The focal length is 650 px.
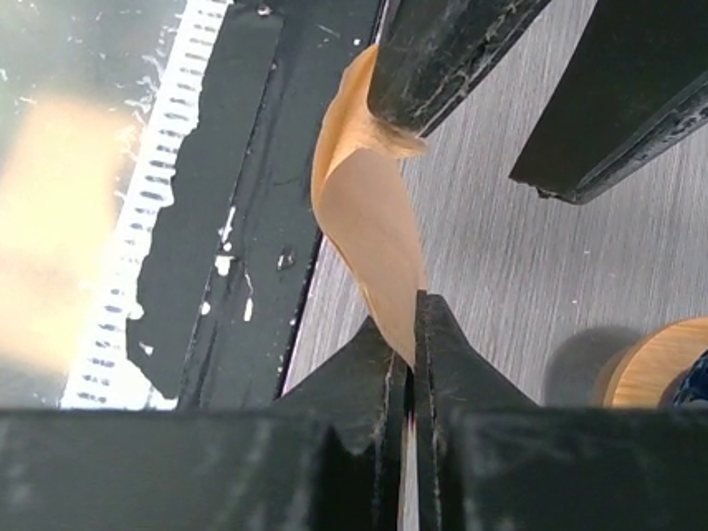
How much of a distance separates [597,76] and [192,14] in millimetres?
393

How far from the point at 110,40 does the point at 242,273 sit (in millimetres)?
184

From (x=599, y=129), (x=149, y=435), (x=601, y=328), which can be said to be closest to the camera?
(x=149, y=435)

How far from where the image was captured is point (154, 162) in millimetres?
439

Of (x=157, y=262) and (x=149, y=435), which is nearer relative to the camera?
(x=149, y=435)

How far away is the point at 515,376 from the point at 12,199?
1.134 feet

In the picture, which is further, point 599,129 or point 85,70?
point 85,70

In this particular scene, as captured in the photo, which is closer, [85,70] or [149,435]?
[149,435]

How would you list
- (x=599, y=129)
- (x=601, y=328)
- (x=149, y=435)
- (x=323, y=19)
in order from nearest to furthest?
(x=149, y=435), (x=599, y=129), (x=601, y=328), (x=323, y=19)

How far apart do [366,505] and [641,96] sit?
0.085 meters

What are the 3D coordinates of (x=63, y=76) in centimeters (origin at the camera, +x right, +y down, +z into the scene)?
(-19.3, -12.7, 44.7)

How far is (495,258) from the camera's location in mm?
425

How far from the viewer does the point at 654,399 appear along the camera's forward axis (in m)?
0.273

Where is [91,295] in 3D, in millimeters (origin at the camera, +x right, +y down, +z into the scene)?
(-166, 18, 433)

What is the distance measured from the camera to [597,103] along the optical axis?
4.47 inches

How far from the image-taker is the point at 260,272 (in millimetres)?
431

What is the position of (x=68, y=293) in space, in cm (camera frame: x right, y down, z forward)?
(-18.0, 1.7, 43.4)

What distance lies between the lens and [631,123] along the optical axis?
0.106 meters

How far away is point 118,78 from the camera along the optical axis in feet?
1.461

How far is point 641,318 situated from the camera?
16.43 inches

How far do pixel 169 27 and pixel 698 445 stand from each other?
47.2 cm

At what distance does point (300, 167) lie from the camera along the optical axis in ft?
1.430

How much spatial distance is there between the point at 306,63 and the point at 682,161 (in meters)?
0.269
